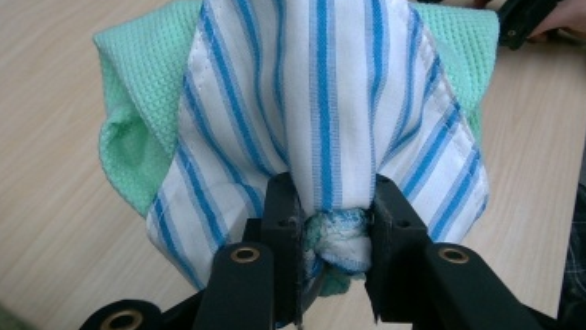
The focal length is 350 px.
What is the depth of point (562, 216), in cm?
29.6
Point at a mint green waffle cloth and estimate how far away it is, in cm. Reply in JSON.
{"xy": [144, 47], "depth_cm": 12.1}
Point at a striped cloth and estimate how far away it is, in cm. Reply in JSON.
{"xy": [317, 99], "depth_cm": 8.6}
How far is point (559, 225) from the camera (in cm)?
29.2
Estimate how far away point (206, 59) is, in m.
0.107
